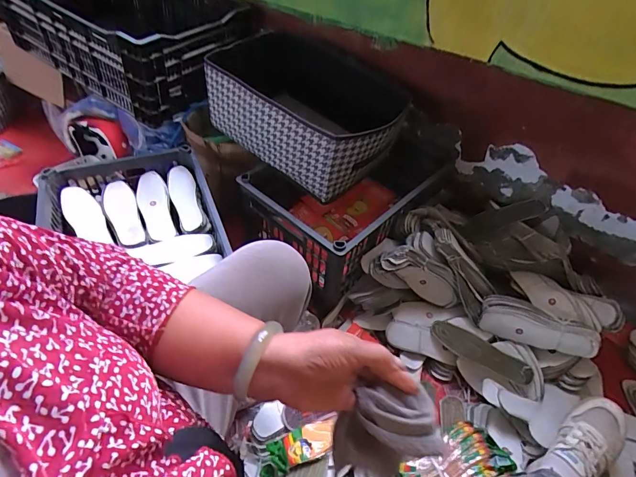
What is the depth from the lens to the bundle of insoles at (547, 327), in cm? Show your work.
Edges: (482, 310), (600, 344)
True size parallel to the image plane ≈ 28.1 cm
Size in pixels = sqrt((600 - 482)^2 + (344 - 310)^2) = 123 px
Focal length ≈ 380 px
Distance from the camera = focal length * true size / size in pixels = 380 * 28.1 / 123 = 86.8 cm
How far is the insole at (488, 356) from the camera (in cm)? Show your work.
Edges: (430, 327), (532, 378)
True size parallel to the image plane ≈ 26.0 cm
Size in pixels = sqrt((532 - 430)^2 + (378 - 327)^2) = 114 px
Distance from the camera = focal length * true size / size in pixels = 380 * 26.0 / 114 = 86.7 cm
